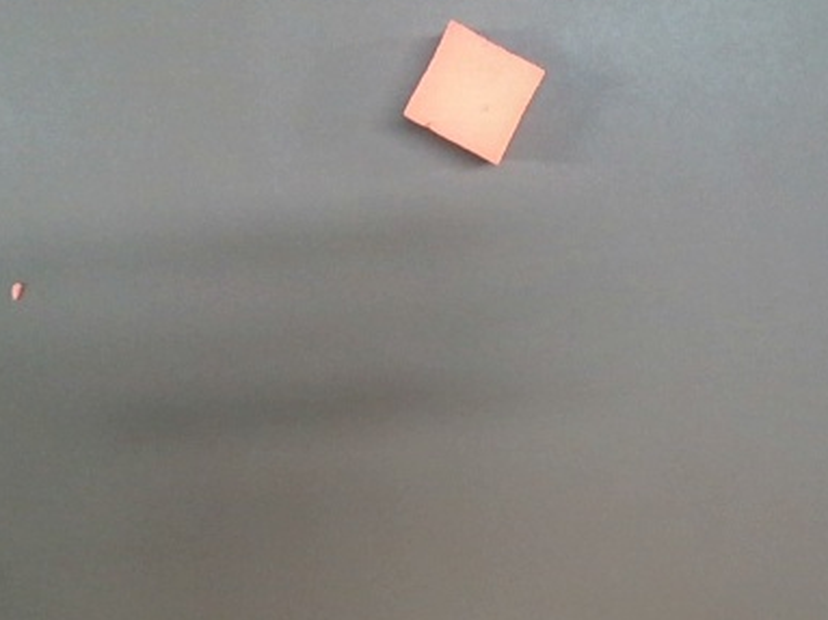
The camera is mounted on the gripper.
<question>gripper aperture needed for the orange block?</question>
<answer>58 mm.</answer>
<question>What's the depth of the orange block in this frame?</question>
<answer>478 mm.</answer>
